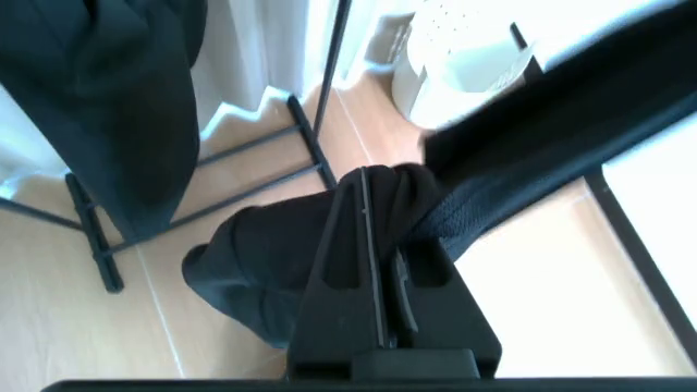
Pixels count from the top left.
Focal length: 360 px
Give me the range from the camera to the point at (354, 43). Reply in plain English. The depth is 115.2 centimeters.
Please report the distance between the lens and the point at (599, 254). Reply in plain English. That's 140.9 centimeters.
how about the point at (232, 364), is it farther than 200 centimeters from the camera
Return a boolean. false
Range to the point at (508, 234)? Reply in plain English. I'd say 136.2 centimeters.
the camera and the point at (156, 88) less than 30 centimeters apart? Return a boolean. false
What's the depth of the point at (637, 337) in this frame? Reply in plain English. I'd say 133.9 centimeters.
